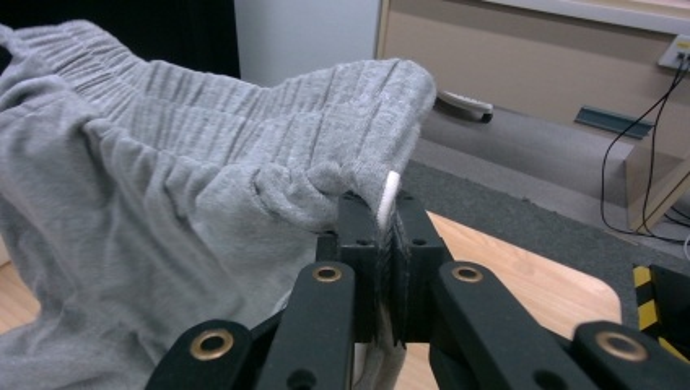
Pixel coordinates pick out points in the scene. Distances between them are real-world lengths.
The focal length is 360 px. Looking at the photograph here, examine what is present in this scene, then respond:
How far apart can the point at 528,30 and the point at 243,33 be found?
131.0cm

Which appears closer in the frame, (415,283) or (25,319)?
(415,283)

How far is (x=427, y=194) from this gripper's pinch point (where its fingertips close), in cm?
136.1

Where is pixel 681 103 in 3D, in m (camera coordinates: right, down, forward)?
(1.022, -0.278, 1.067)

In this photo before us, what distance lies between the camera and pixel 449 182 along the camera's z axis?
1.496 m

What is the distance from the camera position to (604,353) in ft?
0.173

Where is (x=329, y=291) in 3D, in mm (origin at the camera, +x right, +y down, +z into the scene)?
(-3, 18, 65)

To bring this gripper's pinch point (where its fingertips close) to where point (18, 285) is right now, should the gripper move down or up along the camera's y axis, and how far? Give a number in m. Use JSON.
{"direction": "down", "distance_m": 0.088}

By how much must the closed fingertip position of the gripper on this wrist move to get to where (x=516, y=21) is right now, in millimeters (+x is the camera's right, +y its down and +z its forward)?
(573, -590, 1071)

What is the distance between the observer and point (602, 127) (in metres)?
1.219

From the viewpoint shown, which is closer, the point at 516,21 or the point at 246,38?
the point at 516,21

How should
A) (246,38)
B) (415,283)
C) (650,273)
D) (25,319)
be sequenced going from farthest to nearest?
(246,38) > (650,273) > (25,319) > (415,283)

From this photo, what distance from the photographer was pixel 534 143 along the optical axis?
5.805 ft

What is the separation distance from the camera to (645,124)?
3.759 feet

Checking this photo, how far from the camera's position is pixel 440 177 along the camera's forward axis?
59.76 inches

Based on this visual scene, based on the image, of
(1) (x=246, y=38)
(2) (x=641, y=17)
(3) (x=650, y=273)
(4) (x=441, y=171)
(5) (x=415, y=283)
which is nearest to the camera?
(5) (x=415, y=283)

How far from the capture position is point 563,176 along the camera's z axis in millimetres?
1573

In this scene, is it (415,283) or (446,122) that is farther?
(446,122)

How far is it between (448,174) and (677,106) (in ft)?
2.479

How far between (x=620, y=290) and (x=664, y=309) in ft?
0.377

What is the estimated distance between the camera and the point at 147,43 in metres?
1.332

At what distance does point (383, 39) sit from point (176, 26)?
824 millimetres

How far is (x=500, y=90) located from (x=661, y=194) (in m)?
0.664

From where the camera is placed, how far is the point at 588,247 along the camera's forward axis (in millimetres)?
1257

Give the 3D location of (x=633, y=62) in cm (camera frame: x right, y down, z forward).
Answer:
(88.7, -40.5, 107.4)

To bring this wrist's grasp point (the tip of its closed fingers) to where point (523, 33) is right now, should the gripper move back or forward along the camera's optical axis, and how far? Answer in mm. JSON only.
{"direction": "forward", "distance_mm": 1079}

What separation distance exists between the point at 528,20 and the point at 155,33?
1.339 m
